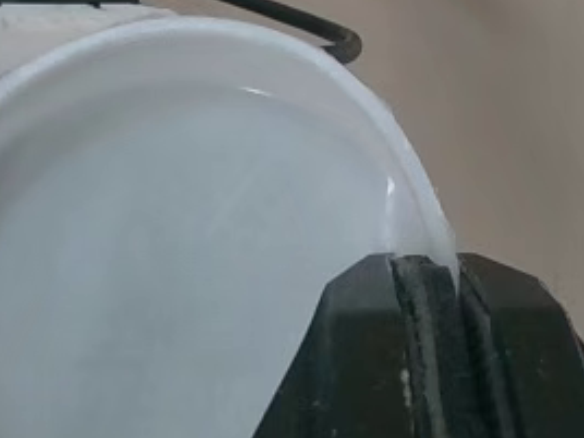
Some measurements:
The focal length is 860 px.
Of pixel column 558, row 35 and pixel column 404, row 216, the more distant from the viewpoint is pixel column 558, row 35.
Measured from the camera, pixel column 260, row 269 is 11cm away.
Seen from the camera, of pixel column 266, row 101 and pixel column 572, row 46 the further one is pixel column 572, row 46.
Pixel column 513, row 59 sits deeper in the scene than pixel column 118, row 321, by 26cm.
The segment joining pixel column 260, row 269 and pixel column 513, row 59 has a length of 28cm.
The direct distance between pixel column 404, row 216 and pixel column 558, row 35 works out to 31cm.
Measured point to point, pixel column 266, row 101 and pixel column 572, row 46 are 31cm apart.
